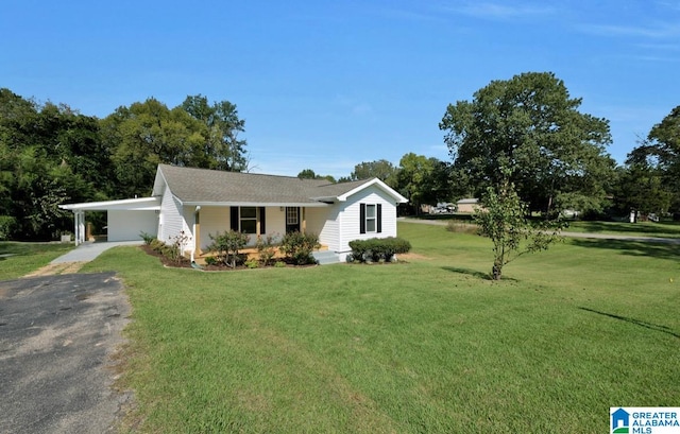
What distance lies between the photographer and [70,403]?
127 inches

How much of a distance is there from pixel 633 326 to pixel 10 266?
1747 centimetres

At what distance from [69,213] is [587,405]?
29372 millimetres

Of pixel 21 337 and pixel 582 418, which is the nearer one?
pixel 582 418

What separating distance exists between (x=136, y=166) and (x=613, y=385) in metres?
37.2

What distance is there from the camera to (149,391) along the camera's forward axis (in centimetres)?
341

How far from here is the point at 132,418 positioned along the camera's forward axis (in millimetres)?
2973

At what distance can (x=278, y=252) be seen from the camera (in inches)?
574

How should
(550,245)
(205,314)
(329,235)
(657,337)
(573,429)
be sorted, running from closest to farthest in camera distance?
(573,429) → (657,337) → (205,314) → (329,235) → (550,245)

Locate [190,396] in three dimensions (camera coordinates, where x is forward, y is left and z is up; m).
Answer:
(3.32, 1.53, -1.84)

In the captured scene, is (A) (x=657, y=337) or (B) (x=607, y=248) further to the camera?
(B) (x=607, y=248)

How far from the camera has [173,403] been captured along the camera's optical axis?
320cm

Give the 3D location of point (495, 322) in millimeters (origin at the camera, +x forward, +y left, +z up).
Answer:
(5461, -2620, -1771)

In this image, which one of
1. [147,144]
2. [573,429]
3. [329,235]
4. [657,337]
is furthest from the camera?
[147,144]

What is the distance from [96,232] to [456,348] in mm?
28676

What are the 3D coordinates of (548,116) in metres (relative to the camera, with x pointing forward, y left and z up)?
(35.19, -22.65, 10.95)

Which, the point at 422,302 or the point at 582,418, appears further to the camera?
the point at 422,302

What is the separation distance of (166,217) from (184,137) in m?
18.0

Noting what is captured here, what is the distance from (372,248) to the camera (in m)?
15.1

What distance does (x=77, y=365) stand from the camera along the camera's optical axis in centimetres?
405

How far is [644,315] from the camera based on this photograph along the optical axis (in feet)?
18.8

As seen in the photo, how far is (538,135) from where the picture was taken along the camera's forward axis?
3334 cm

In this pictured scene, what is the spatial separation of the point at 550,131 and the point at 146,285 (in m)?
40.0
